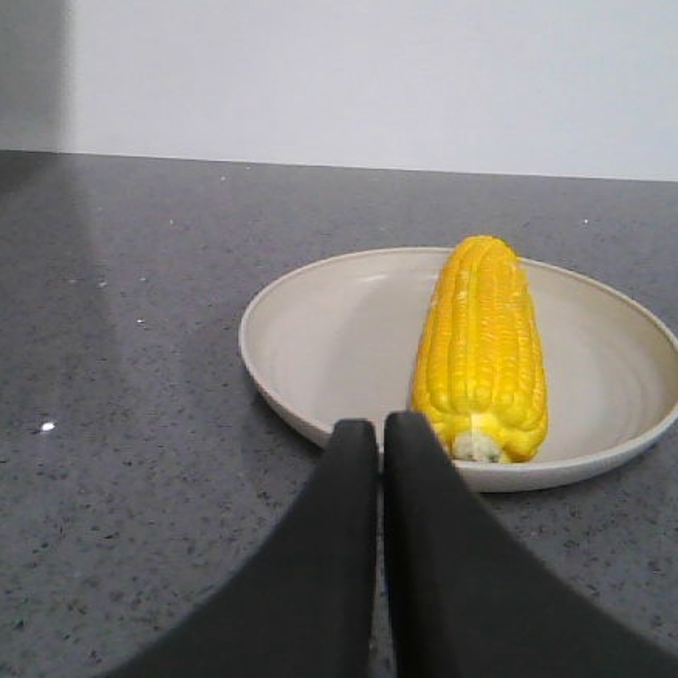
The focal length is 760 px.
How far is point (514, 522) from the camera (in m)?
0.260
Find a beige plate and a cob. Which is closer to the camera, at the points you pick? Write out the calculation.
Beige plate: pixel (315, 336), depth ≈ 36.2 cm
Cob: pixel (483, 350), depth ≈ 28.2 cm
Depths: 28.2 < 36.2
Closer to the camera: cob
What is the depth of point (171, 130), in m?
0.647
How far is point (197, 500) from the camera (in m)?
0.264
